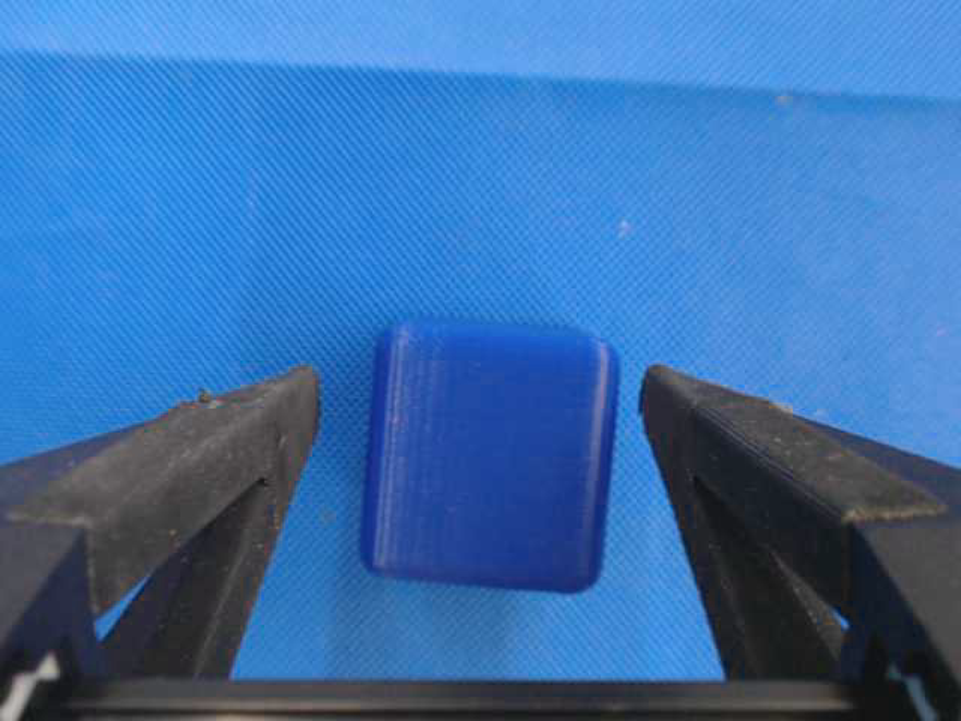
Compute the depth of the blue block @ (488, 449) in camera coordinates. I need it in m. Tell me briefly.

Looks like 0.136 m.

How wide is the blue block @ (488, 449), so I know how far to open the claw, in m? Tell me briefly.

Looks like 0.035 m.

